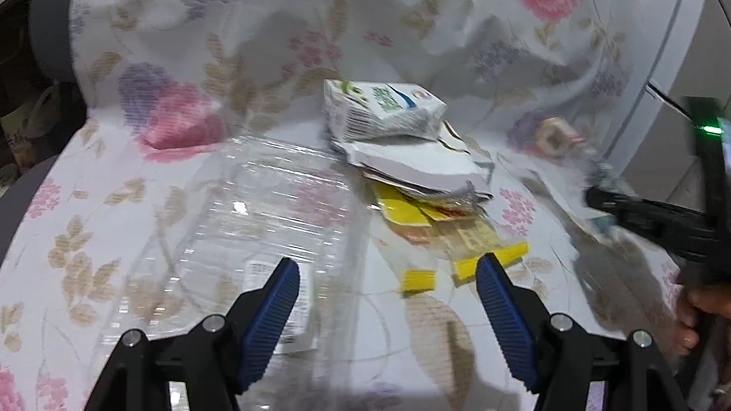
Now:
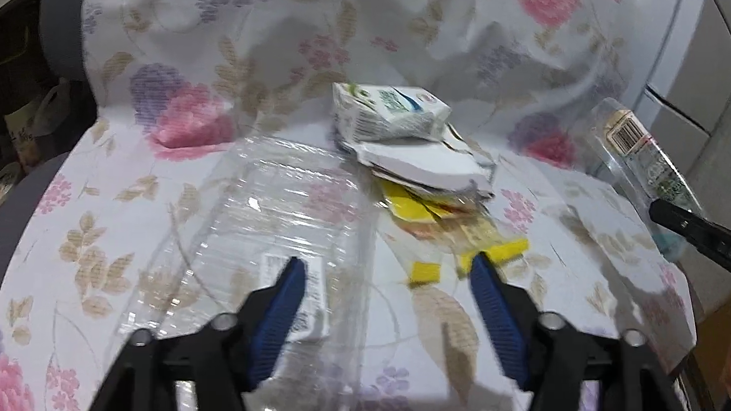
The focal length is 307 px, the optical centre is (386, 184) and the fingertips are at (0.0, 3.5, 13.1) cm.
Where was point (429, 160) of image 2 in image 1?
[424, 160]
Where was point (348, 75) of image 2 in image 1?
[341, 72]
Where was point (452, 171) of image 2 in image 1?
[448, 171]
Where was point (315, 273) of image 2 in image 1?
[303, 281]
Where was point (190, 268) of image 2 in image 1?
[174, 275]
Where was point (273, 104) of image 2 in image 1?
[262, 102]
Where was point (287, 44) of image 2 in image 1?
[276, 39]
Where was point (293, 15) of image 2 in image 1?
[282, 10]
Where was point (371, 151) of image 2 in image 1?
[362, 150]
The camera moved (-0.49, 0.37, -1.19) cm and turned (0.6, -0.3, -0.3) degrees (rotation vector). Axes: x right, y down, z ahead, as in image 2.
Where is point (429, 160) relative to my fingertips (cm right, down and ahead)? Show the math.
Same point in image 1: (424, 160)
Lens distortion: small
Without the rotation = (424, 160) rotated by (-0.6, 0.3, 0.3) degrees = (426, 163)
Disparity in x = 426 - 429 = -3 px, too small to triangulate
Depth ~ 27.7 cm
Right of the camera = (x - centre x) * depth / focal length = (429 - 386) * 27.7 / 307 = 3.9 cm
Down from the camera = (y - centre y) * depth / focal length = (160 - 184) * 27.7 / 307 = -2.2 cm
Offset = (right, down, depth) - fingertips = (3.9, -2.2, 27.7) - (0.0, 3.5, 13.1) = (3.9, -5.7, 14.6) cm
Between the fingers? no
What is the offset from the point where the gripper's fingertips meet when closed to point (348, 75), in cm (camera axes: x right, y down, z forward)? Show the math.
Same point in image 1: (341, 72)
Lens distortion: small
Without the rotation = (341, 72) rotated by (-0.6, 0.3, 0.3) degrees = (343, 75)
Disparity in x = 343 - 348 = -5 px, too small to triangulate
Depth ~ 30.6 cm
Right of the camera ~ -3.9 cm
Down from the camera ~ -11.5 cm
Offset = (right, down, depth) - fingertips = (-3.9, -11.5, 30.6) - (0.0, 3.5, 13.1) = (-3.9, -15.0, 17.5) cm
Between the fingers? no
